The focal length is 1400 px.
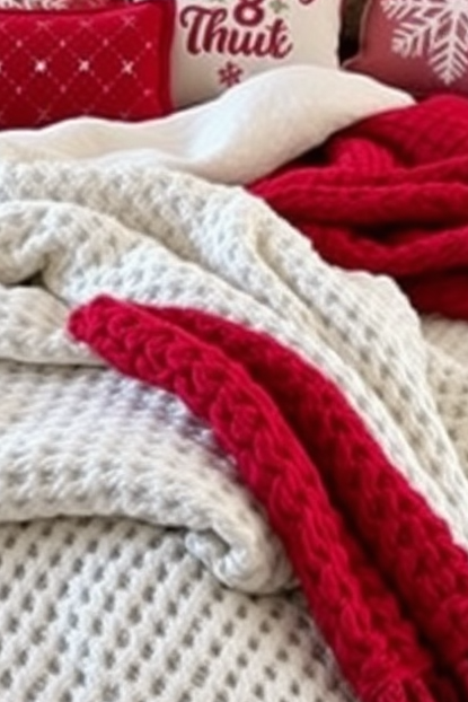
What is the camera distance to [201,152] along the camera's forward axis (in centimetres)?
151

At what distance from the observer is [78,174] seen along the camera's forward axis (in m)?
1.36

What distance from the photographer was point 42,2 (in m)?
1.88

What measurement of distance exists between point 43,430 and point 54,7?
962mm

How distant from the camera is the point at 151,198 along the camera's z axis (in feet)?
4.31

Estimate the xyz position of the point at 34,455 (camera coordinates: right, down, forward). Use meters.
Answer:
(-0.14, 0.07, 1.03)

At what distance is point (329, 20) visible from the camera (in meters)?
1.80

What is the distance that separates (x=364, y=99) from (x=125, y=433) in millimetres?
681

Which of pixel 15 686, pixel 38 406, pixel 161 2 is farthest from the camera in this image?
pixel 161 2

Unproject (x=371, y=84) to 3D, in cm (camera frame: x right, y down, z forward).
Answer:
(16, -32, 165)

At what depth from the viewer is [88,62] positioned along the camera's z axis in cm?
169

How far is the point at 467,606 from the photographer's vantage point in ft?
3.15

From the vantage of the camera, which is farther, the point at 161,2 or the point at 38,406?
the point at 161,2

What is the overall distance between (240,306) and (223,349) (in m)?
0.07

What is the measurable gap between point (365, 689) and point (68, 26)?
1.03 metres

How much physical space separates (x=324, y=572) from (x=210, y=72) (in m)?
0.96

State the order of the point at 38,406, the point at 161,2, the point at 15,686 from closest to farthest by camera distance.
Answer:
the point at 15,686, the point at 38,406, the point at 161,2

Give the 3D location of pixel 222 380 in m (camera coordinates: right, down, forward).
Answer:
(-0.01, 0.02, 1.06)

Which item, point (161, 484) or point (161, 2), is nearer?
point (161, 484)

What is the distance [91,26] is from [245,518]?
0.90 meters

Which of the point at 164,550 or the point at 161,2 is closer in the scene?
the point at 164,550

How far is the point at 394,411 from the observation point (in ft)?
3.67

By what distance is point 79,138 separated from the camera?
155cm
